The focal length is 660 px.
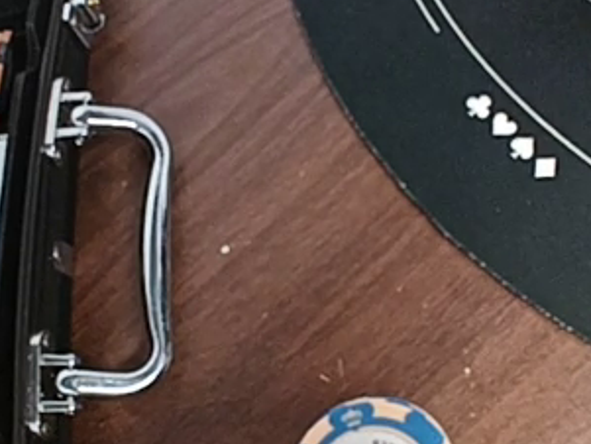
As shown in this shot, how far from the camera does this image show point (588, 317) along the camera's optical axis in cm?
19.5

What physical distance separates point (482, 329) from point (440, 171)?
2.16 inches

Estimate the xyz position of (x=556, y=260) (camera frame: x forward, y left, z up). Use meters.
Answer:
(0.202, -0.084, -0.013)

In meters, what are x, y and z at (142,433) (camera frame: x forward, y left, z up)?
(0.212, 0.051, -0.071)

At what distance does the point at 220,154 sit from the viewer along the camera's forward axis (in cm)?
24.1

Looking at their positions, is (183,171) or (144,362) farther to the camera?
(183,171)

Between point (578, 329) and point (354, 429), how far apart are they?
88mm

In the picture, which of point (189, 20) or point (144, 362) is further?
point (189, 20)

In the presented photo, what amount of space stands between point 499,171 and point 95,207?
0.487 feet

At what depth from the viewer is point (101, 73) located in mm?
265

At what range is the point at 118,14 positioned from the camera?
0.902 feet

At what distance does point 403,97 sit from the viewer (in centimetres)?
23.2

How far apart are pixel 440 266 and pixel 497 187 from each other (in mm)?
33

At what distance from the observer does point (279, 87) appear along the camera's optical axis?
9.66 inches

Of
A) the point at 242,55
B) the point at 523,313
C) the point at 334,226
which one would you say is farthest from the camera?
the point at 242,55

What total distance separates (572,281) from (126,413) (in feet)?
0.504

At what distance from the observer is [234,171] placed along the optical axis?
0.237 m

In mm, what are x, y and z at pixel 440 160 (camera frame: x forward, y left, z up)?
(222, -50, 21)

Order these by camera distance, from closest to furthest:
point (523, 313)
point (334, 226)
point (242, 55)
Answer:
point (523, 313) < point (334, 226) < point (242, 55)

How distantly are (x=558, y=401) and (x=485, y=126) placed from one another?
96 mm

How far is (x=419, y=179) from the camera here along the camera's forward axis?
22.1 centimetres

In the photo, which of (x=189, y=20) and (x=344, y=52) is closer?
(x=344, y=52)

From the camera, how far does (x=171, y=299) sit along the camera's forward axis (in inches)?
8.88
